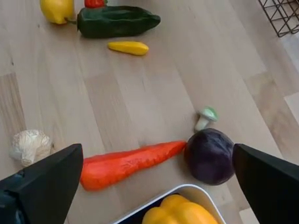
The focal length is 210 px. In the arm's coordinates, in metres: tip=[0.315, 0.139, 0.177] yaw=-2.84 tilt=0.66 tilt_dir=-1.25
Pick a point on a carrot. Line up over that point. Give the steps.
Carrot: pixel (131, 164)
Where the gripper would land: (151, 173)
Error right in the picture ≈ -0.025 m
Error up in the picture ≈ 0.009 m
Picture right, in the arm's axes = (cos(yaw), sin(yaw)) = (cos(-2.84), sin(-2.84)) = (-0.955, -0.297)
Picture up, in the arm's axes = (-sin(yaw), cos(yaw)) = (0.297, -0.955)
Move = error right × picture right + error up × picture up = -0.025 × (-0.955, -0.297) + 0.009 × (0.297, -0.955) = (0.027, -0.001) m
Target = tip + move = (0.315, 0.139) + (0.027, -0.001) = (0.342, 0.138) m
Distance to move = √(0.027² + (-0.001)²) = 0.027 m
Lined up before the move (within 0.02 m)? 0.027 ≥ 0.02, so no
